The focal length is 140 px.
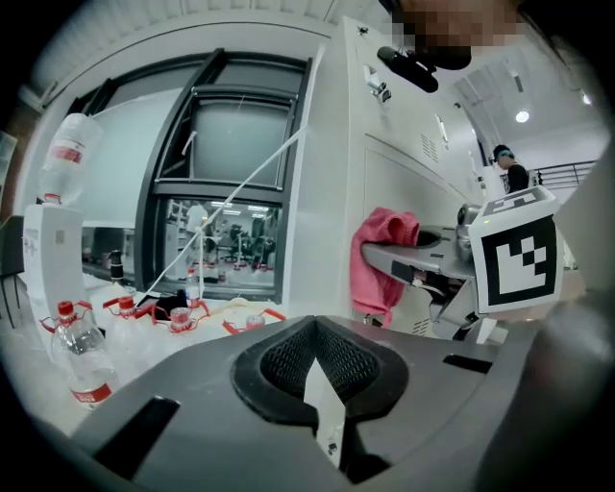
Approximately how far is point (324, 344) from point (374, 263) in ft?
0.351

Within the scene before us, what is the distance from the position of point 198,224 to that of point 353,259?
3.405ft

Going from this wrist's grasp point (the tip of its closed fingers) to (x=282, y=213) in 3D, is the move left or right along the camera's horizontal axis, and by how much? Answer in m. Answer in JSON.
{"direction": "left", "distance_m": 0.176}

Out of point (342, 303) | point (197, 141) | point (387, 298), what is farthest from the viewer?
point (197, 141)

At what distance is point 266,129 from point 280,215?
0.716 m

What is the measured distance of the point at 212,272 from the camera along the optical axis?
3.120ft

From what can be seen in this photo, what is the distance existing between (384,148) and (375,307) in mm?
259

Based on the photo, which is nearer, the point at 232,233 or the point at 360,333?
the point at 360,333

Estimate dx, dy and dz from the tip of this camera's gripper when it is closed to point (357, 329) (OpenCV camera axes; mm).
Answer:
(21, -1, -29)

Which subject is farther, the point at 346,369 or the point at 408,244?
the point at 408,244

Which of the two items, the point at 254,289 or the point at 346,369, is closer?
the point at 346,369

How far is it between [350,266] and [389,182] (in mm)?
159

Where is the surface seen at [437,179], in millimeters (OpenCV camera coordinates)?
(303, -160, 267)

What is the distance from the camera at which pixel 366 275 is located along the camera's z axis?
0.176m

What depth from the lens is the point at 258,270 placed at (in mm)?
1008

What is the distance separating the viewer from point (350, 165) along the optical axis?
0.633 feet

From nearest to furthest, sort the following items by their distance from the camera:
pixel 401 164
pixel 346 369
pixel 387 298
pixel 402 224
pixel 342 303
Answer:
1. pixel 346 369
2. pixel 402 224
3. pixel 387 298
4. pixel 342 303
5. pixel 401 164

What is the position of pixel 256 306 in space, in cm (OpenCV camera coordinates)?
(-31.2, 34.2, 75.7)

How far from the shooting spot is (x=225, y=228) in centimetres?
91.4

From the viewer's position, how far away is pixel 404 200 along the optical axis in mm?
228

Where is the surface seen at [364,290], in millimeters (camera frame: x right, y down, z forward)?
(68, 58, 175)

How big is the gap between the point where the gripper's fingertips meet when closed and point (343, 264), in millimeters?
97

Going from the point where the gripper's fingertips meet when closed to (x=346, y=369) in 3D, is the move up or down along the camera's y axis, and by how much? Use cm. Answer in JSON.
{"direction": "down", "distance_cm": 1.9}

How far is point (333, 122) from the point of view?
0.794 feet

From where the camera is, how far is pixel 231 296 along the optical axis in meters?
0.780

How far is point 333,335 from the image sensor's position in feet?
0.269

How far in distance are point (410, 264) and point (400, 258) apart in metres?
0.012
